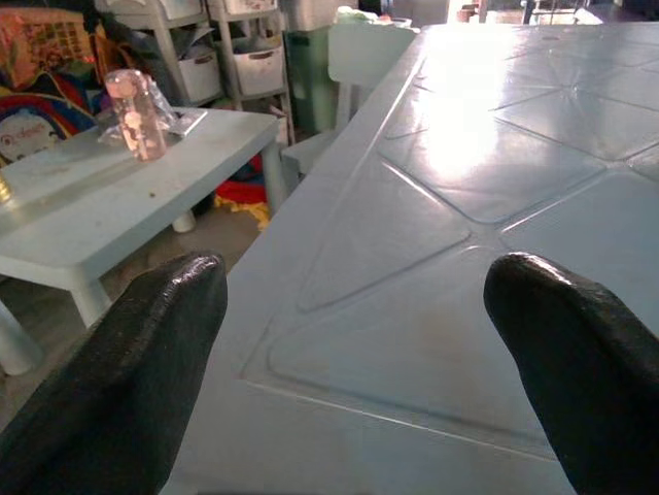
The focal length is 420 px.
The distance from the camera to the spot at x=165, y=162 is 94.4 centimeters.
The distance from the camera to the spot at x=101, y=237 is 73.2 centimeters.
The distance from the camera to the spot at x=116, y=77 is 88.3 centimeters.
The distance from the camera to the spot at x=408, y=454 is 10.9 centimeters.
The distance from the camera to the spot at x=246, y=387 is 12.7 centimeters.
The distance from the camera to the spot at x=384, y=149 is 28.5 centimeters.
